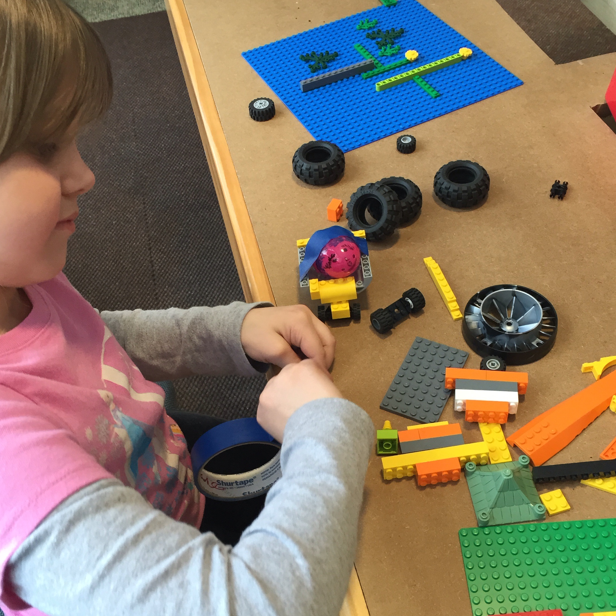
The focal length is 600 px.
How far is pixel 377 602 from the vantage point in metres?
0.51

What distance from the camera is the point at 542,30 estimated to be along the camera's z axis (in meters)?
2.26

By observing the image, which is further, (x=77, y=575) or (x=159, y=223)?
(x=159, y=223)

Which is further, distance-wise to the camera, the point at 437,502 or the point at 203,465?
the point at 203,465

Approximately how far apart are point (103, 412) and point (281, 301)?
0.84 feet

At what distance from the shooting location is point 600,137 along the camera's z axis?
873 mm

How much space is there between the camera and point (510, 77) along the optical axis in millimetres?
970

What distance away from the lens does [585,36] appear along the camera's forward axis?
7.29 feet

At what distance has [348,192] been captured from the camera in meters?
0.86

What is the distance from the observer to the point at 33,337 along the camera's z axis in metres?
0.58

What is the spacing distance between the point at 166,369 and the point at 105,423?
0.64 feet

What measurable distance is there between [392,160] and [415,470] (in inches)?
19.3

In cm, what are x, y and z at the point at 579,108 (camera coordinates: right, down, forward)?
(42, -31, 91)

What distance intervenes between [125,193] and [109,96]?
149 cm

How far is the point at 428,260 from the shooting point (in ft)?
2.51

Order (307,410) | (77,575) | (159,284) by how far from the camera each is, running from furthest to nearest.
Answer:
(159,284) → (307,410) → (77,575)

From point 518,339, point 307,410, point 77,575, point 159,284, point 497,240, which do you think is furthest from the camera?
point 159,284

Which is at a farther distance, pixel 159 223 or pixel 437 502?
pixel 159 223

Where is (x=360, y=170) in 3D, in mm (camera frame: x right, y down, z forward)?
(78, -203, 889)

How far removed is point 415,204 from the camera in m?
0.81

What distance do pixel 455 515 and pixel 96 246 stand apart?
1.59 m

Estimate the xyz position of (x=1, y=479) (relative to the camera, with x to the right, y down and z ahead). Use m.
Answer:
(-0.22, 0.12, 0.43)

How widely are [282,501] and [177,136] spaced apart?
74.6 inches
